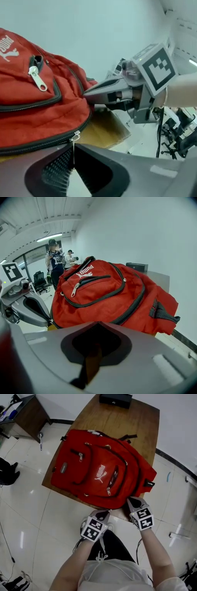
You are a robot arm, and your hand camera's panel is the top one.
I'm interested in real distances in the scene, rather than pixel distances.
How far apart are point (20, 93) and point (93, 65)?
119.2cm

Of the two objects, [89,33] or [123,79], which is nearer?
[123,79]

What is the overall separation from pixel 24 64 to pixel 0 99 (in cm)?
6.6

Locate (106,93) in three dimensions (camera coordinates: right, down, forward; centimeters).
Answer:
(1.6, -0.9, 17.4)

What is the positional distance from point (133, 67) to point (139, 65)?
39 mm

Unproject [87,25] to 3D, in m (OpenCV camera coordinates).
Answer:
(-0.059, -0.813, 0.812)

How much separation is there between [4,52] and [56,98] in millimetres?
127

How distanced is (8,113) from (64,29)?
0.988m

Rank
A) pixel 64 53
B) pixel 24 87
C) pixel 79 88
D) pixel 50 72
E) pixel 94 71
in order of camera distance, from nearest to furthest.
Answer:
pixel 24 87 → pixel 50 72 → pixel 79 88 → pixel 64 53 → pixel 94 71

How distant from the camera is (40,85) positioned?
110mm

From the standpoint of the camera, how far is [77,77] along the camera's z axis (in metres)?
0.266

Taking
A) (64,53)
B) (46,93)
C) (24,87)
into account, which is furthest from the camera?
(64,53)

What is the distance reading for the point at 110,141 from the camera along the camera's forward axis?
15.9cm

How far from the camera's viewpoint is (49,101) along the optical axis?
4.73 inches

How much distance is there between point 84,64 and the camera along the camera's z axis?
1.084 m

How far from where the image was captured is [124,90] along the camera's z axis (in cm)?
16.9

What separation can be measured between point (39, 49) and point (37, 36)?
25.67 inches

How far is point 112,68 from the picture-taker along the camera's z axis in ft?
4.698

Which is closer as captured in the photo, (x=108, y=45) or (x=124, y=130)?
(x=124, y=130)

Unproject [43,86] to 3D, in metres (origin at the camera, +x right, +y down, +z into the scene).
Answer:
(-0.084, -0.020, 0.113)

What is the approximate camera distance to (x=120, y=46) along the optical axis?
49.08 inches

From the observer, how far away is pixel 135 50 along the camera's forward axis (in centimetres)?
151.9

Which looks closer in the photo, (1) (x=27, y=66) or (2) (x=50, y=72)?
(1) (x=27, y=66)
